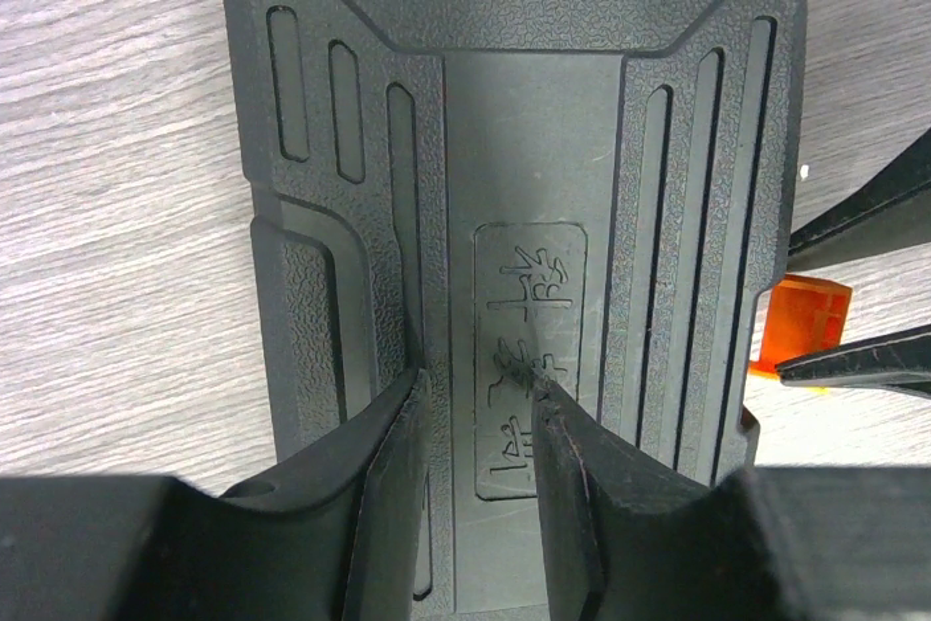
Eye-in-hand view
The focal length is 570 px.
Q1. If the orange latch were moved to the opposite side of the gripper, would it then be to the left of the gripper from the camera's view?
A1. yes

Q2. Scanning the photo from its left edge to its right, does the centre come before or after the orange latch?
A2. before

